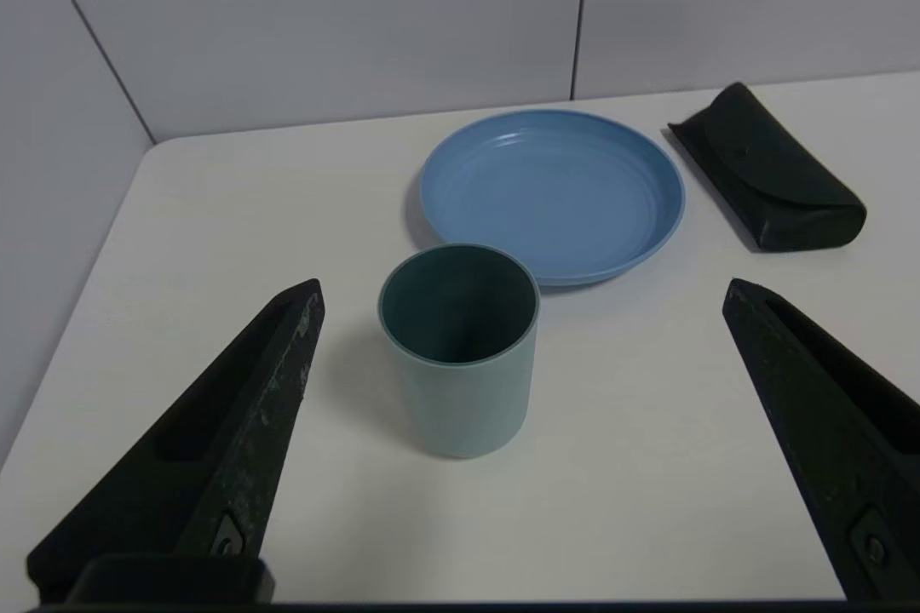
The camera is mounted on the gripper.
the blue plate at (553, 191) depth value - 0.443 meters
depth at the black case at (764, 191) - 0.393 meters
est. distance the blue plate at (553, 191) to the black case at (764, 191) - 0.154 meters
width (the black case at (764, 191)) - 0.070 meters
